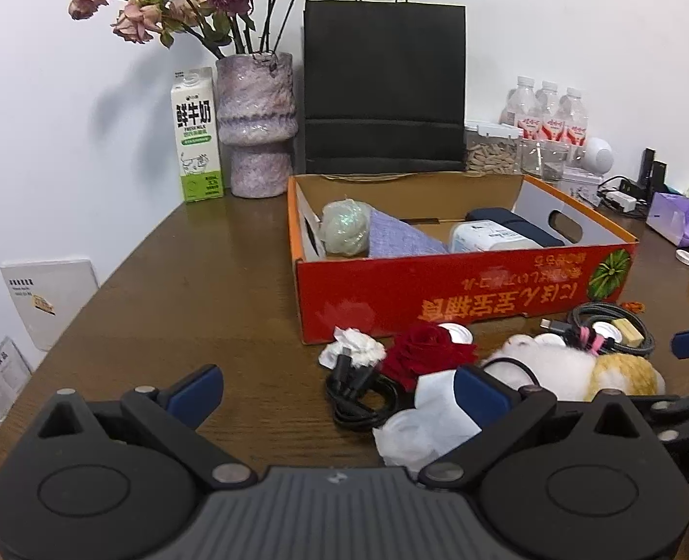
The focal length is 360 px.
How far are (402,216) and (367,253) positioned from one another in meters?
0.112

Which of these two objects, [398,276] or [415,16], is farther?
[415,16]

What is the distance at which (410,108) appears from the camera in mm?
520

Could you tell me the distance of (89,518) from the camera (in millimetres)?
38

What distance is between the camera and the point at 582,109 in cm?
57.3

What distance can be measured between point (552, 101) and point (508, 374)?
662mm

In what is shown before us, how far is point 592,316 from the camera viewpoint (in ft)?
0.914

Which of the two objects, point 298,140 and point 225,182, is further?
point 225,182

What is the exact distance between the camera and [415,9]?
440 millimetres

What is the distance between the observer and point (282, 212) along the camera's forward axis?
1.719 ft

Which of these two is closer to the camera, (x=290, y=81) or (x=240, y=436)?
(x=240, y=436)

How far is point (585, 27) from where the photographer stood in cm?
50.5

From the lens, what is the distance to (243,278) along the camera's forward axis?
362 mm

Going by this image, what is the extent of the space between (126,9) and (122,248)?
570mm

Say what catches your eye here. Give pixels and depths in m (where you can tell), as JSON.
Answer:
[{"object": "red fabric rose", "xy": [427, 351], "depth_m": 0.215}, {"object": "black cable", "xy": [359, 392]}, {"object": "milk carton", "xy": [197, 135], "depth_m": 0.541}, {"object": "wooden table", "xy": [206, 293], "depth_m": 0.339}, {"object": "black paper bag", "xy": [383, 88], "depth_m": 0.505}]

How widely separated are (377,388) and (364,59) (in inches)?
18.94

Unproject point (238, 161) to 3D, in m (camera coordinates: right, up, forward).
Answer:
(-0.177, 0.198, 0.565)

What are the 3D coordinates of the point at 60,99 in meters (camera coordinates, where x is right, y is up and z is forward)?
(-0.638, 0.407, 0.553)
